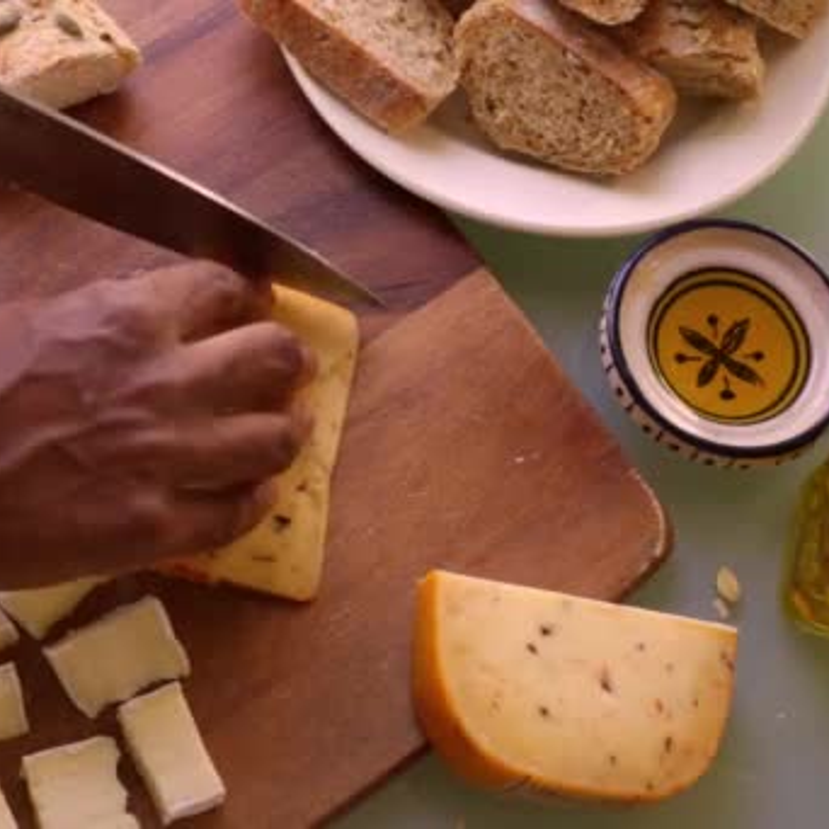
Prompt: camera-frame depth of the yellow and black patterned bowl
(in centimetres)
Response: Maybe 75.2 cm.

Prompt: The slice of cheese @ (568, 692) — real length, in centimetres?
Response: Roughly 10.0 cm at its longest.

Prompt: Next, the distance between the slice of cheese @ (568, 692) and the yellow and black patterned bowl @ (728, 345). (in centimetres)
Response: 13.4 cm

